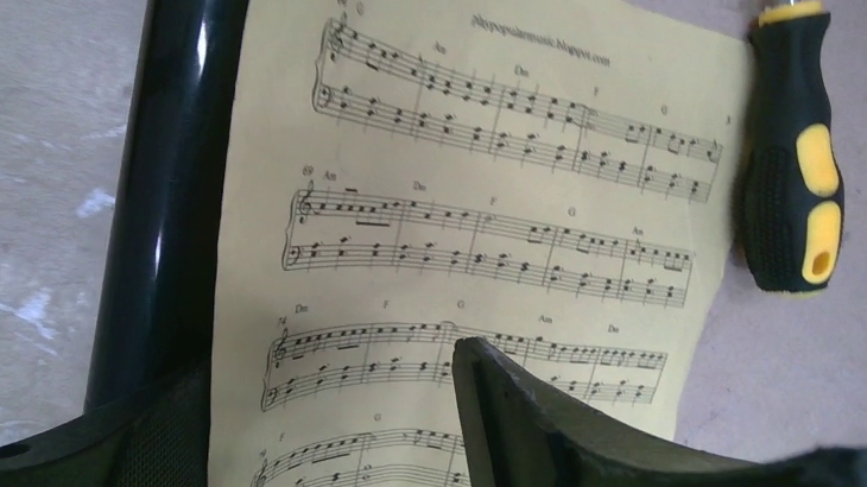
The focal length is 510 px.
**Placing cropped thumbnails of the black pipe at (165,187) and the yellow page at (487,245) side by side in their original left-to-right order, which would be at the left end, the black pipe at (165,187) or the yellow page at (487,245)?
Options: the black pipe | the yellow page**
the black pipe

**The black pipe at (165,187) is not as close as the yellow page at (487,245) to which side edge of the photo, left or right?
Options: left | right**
right

